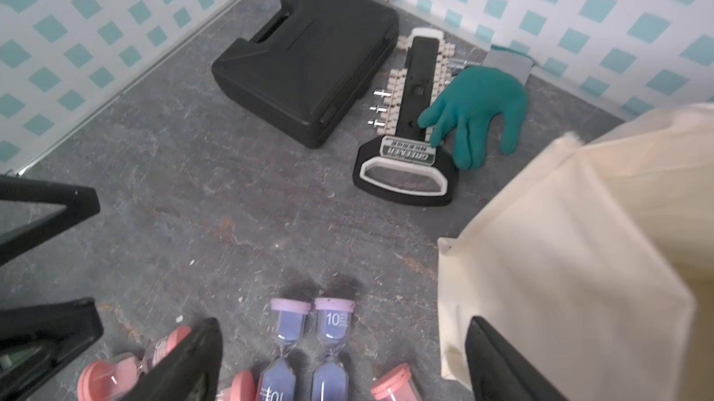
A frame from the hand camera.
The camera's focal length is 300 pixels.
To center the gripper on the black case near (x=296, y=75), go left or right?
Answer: Horizontally, the black case near (x=296, y=75) is offset from the gripper to the left.
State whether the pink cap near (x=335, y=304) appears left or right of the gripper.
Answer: To reach the pink cap near (x=335, y=304), the hand has to go left.
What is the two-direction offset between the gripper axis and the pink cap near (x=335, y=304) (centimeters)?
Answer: In the gripper's frame, pointing the fingers straight at the pink cap near (x=335, y=304) calls for a shift of 1 centimeter to the left and 16 centimeters down.
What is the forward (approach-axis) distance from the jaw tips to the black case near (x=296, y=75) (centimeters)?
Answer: Measured along the approach axis, the fingertips are short of the black case near (x=296, y=75) by 36 centimeters.
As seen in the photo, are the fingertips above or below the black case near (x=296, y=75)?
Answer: The fingertips appear below the black case near (x=296, y=75) in the photo.
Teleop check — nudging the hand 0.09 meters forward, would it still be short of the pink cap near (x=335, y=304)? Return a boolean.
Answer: True
